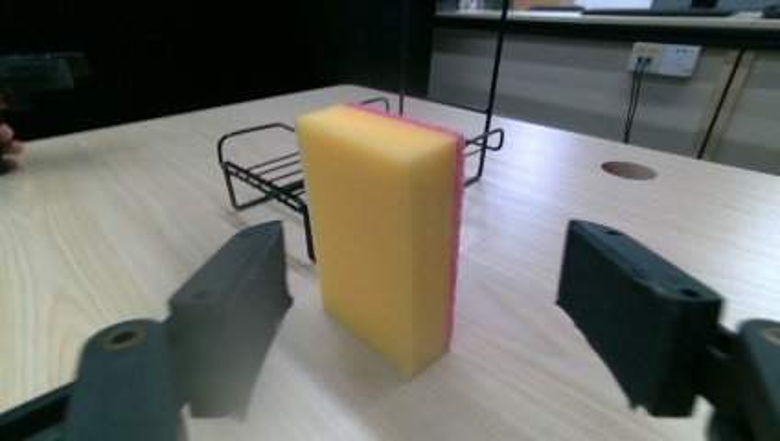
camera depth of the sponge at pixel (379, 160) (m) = 0.138
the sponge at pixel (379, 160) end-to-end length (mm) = 113
